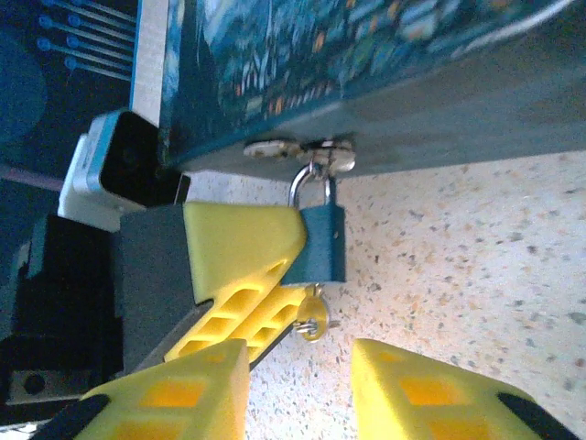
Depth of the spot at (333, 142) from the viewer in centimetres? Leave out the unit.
9.9

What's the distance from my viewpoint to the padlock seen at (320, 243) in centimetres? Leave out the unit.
10.8

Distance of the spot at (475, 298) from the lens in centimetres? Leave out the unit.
11.9

